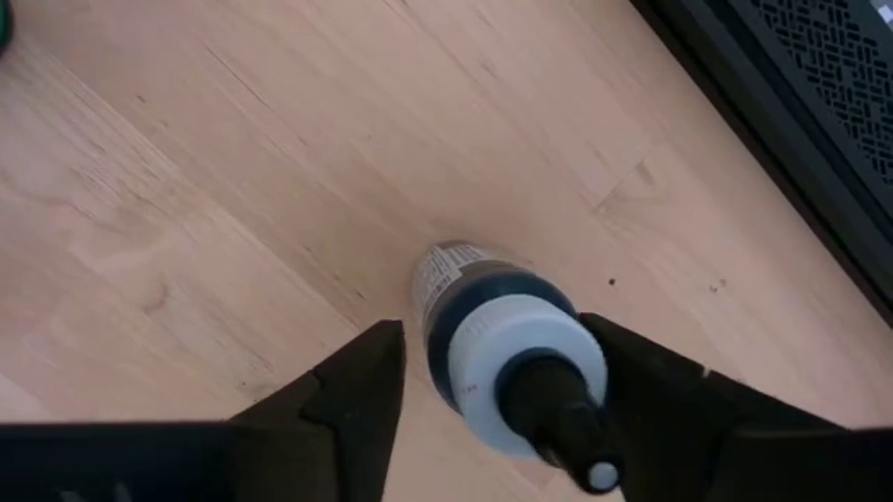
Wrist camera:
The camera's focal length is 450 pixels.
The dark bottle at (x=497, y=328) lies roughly 4 centimeters from the fingertips.
